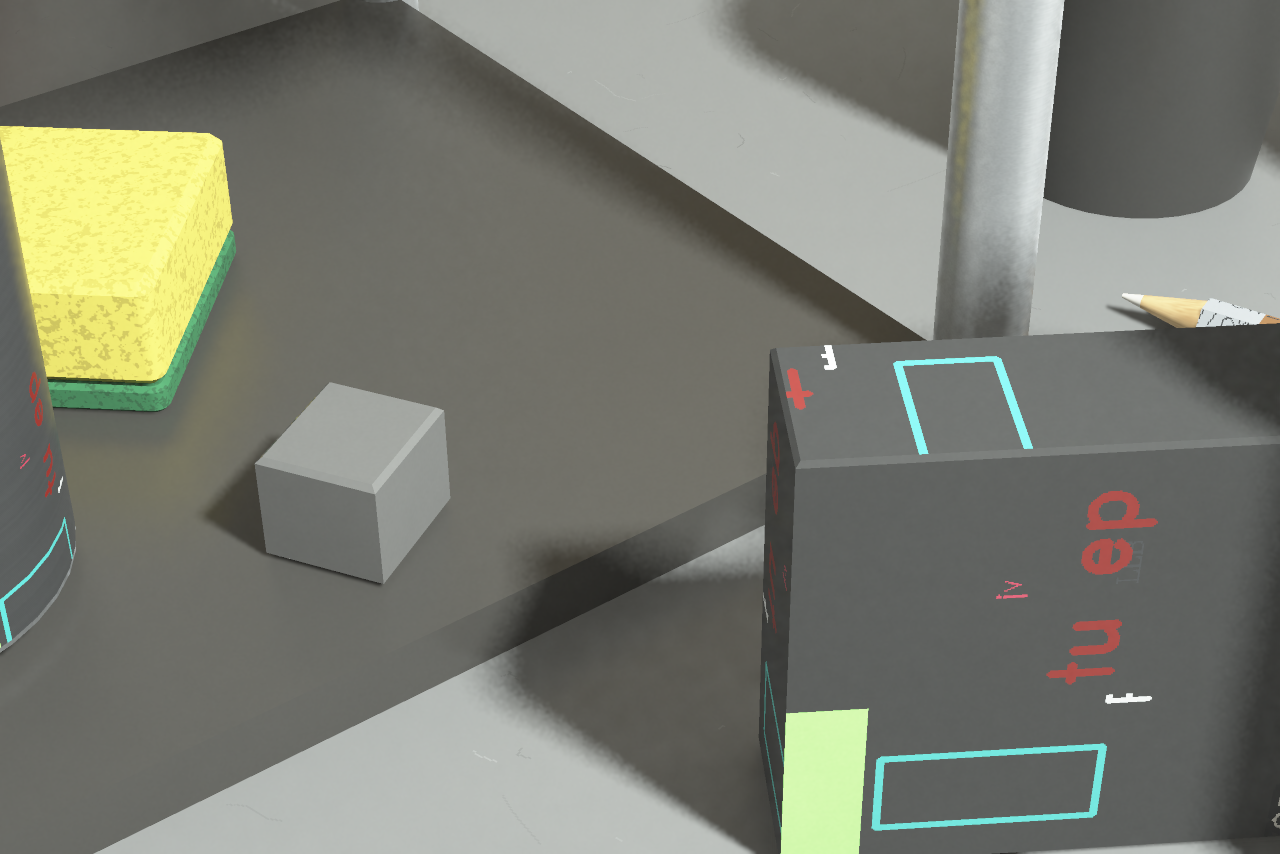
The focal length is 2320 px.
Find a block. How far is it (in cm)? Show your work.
Position in the image: (354, 482)
Edges: (329, 568), (375, 393)
Size in the image = √((375 − 329)² + (568 − 393)²) = 181 px
True size ≈ 3.2 cm
Distance = focal length × true size / size in the image = 2320 × 3.2 / 181 = 41.0 cm
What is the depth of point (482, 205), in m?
0.503
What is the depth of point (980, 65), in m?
0.403
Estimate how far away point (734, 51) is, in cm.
58.8
